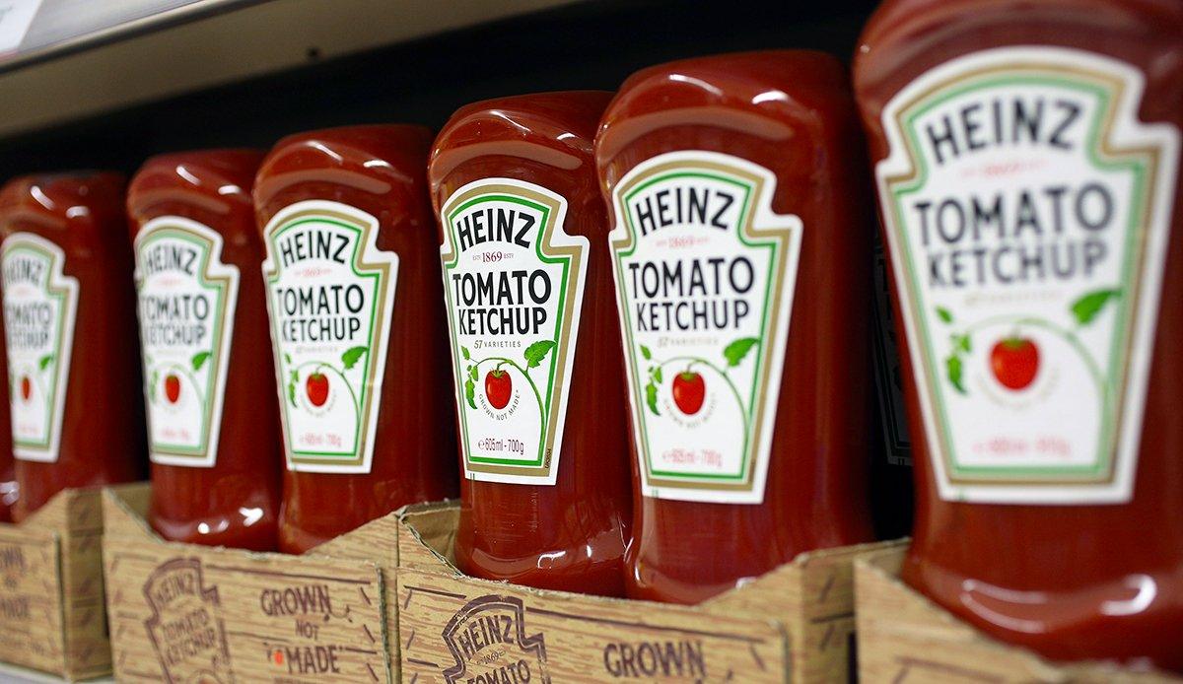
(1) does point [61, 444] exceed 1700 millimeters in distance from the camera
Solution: No.
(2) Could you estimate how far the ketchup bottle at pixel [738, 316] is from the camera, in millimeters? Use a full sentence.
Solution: Seen from the camera, the ketchup bottle at pixel [738, 316] lies at a depth of 590 millimeters.
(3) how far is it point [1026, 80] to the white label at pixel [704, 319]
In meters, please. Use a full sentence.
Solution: As the crow flies, point [1026, 80] to the white label at pixel [704, 319] is 0.134 meters.
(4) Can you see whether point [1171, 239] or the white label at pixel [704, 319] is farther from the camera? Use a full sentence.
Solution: Of point [1171, 239] and the white label at pixel [704, 319], the more distant from the viewpoint is the white label at pixel [704, 319].
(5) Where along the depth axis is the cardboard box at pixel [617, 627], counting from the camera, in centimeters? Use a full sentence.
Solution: The camera is separated from the cardboard box at pixel [617, 627] by 59.6 centimeters.
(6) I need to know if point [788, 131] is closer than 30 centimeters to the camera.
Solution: No.
